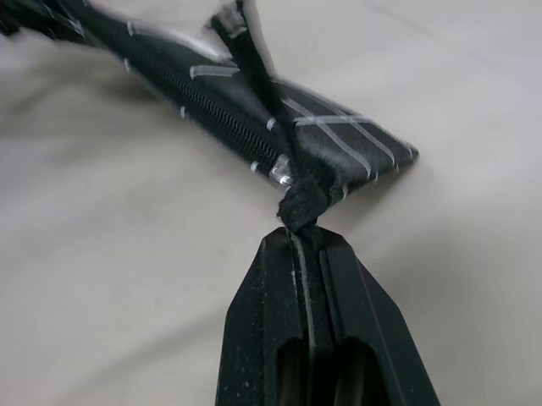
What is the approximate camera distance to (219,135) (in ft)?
0.40

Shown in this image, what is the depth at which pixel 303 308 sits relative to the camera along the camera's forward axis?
62mm

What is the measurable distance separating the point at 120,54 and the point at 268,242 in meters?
0.14

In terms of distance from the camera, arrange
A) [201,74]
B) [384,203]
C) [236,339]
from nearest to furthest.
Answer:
[236,339] → [201,74] → [384,203]

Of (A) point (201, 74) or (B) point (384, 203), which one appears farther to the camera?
(B) point (384, 203)

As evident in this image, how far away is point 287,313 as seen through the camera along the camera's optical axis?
6.0cm

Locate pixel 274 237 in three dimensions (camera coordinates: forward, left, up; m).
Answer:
(0.079, -0.002, -0.008)

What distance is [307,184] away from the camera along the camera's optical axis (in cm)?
8.6

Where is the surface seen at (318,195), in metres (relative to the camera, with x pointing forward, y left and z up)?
(0.083, -0.013, 0.002)

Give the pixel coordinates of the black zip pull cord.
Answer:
(298, 204)

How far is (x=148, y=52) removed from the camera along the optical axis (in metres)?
0.15

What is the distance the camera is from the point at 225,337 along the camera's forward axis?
5.9cm

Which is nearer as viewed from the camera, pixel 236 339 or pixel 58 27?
pixel 236 339

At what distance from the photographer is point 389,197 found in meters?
0.19

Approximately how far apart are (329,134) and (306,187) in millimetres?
51

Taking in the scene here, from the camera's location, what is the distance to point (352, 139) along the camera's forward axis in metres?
0.14

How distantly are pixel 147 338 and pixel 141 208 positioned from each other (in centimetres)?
7.5

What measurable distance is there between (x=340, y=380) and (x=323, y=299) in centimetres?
1.5
